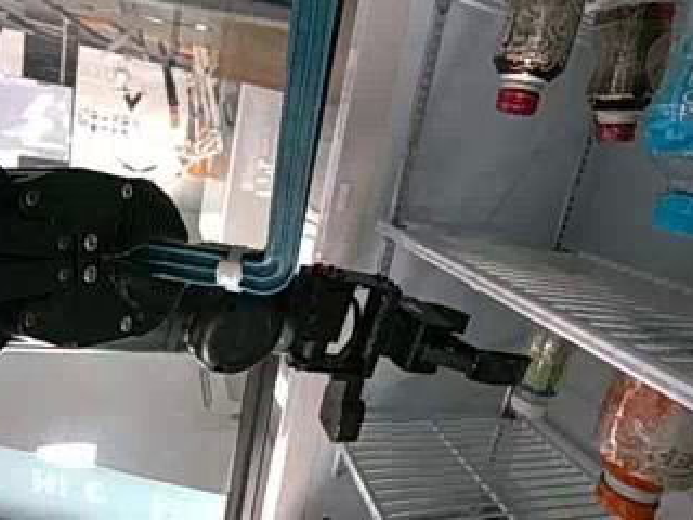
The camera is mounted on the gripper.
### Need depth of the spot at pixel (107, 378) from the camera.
68 centimeters or so.

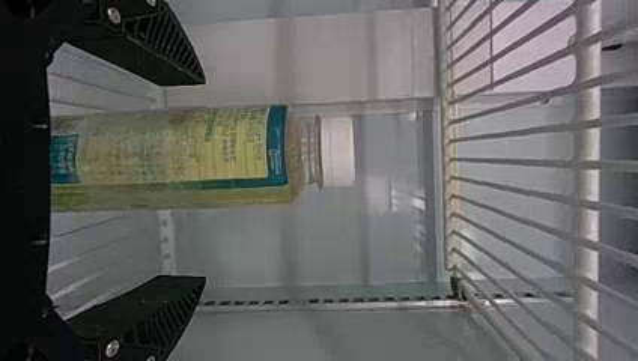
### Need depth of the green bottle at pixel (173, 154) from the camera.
16 centimeters or so.

